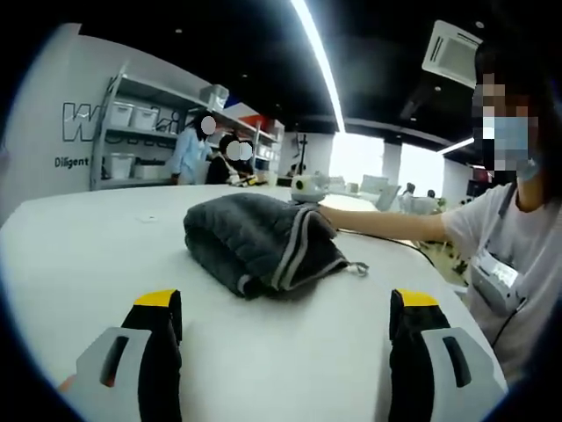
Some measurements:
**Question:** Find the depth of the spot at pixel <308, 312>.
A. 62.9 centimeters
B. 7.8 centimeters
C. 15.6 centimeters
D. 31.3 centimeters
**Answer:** C. 15.6 centimeters

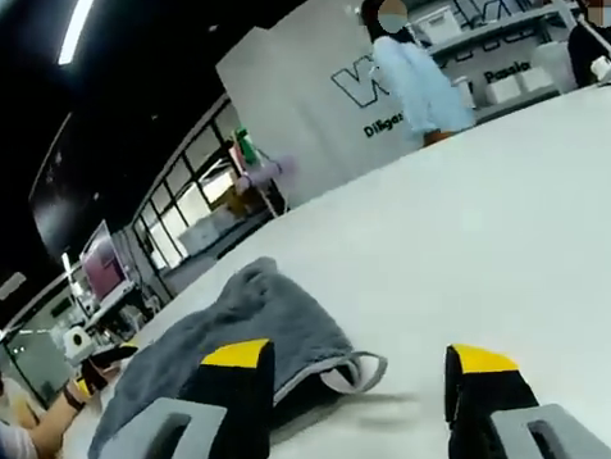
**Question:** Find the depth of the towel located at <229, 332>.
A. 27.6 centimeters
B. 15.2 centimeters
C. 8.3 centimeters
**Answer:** A. 27.6 centimeters

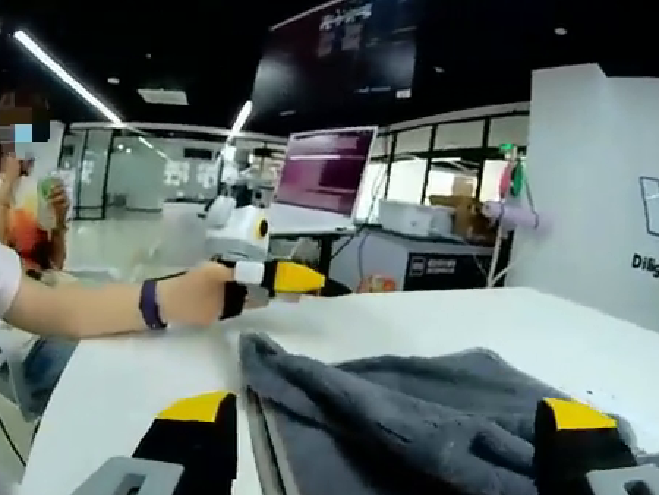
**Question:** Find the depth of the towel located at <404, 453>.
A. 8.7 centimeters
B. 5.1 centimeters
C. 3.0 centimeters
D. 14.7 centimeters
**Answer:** D. 14.7 centimeters

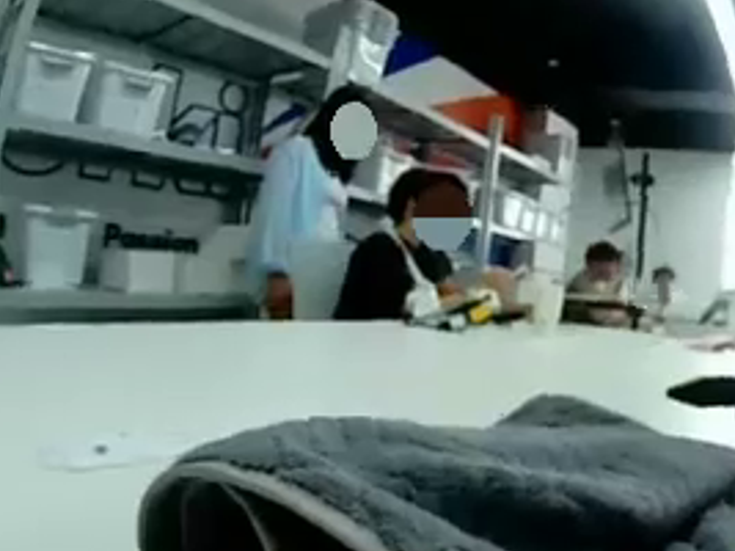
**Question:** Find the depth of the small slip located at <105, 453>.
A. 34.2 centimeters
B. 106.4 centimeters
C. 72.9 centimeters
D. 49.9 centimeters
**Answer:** A. 34.2 centimeters

